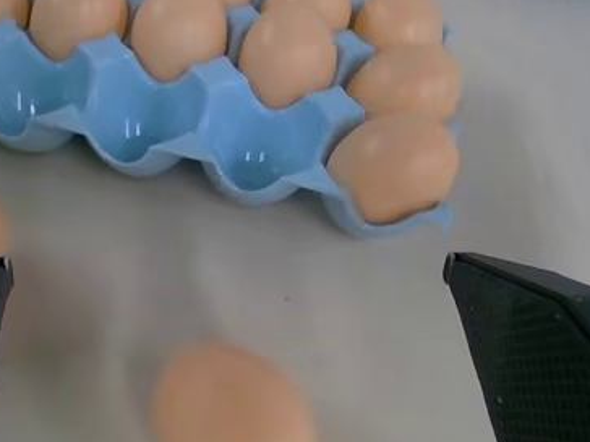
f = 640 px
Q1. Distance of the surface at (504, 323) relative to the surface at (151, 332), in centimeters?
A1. 13.3cm

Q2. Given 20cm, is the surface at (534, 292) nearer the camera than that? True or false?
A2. true

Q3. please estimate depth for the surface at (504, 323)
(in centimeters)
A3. 9.1cm

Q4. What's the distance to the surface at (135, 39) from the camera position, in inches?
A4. 10.2in

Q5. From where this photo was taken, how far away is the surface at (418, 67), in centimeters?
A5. 26.2cm

